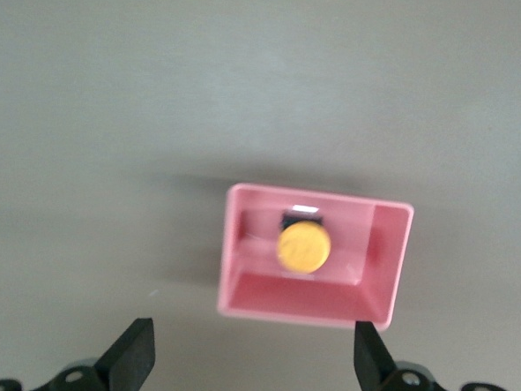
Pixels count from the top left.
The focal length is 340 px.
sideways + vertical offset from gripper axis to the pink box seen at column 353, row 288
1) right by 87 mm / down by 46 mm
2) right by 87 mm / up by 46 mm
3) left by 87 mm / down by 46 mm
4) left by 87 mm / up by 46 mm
1
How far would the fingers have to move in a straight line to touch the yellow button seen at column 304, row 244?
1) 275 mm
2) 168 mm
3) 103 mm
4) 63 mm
3
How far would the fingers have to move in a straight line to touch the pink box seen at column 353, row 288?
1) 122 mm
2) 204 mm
2
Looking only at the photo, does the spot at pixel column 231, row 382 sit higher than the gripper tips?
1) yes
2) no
2
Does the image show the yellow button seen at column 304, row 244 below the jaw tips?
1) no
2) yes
1
